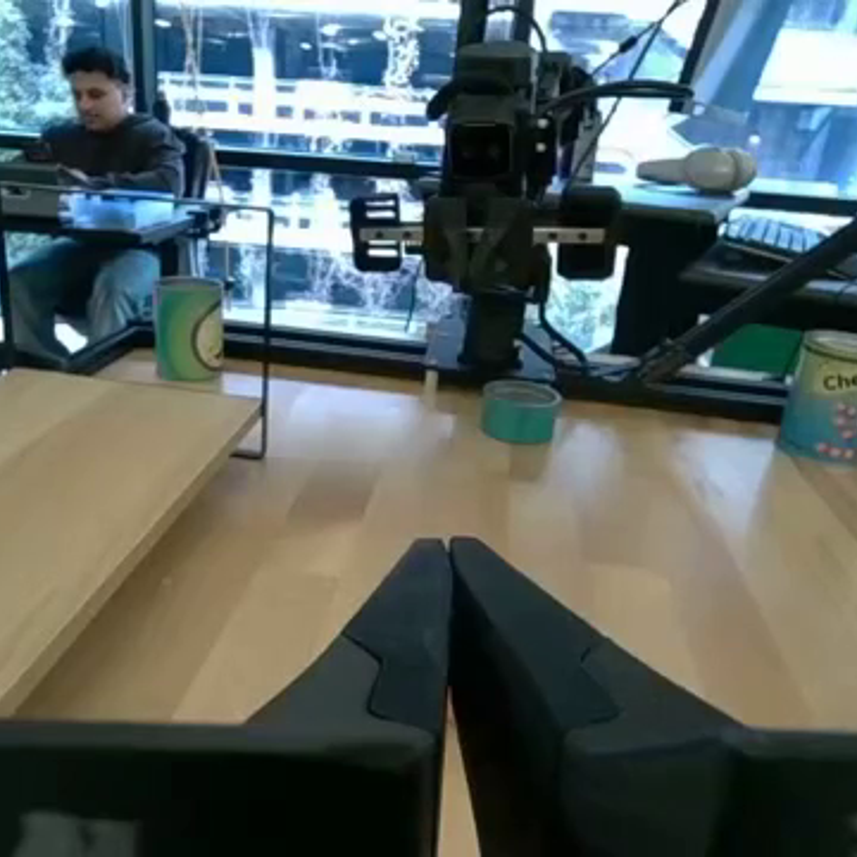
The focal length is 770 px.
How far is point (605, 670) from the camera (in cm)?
6.8
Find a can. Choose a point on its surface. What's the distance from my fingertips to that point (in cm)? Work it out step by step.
Where the fingertips would meet: at (440, 570), depth ≈ 11.0 cm
Can: at (846, 358), depth ≈ 60.7 cm
Forward = object depth - fingertip depth = 60.7 - 11.0 = 49.7 cm
Right of the fingertips ≈ 36.9 cm
Down from the fingertips ≈ -8.1 cm
Straight-line distance = √(forward² + right² + down²) = √(49.7² + 36.9² + (-8.1)²) = 62.4 cm
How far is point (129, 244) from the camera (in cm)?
204.8
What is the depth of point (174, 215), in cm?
220.9
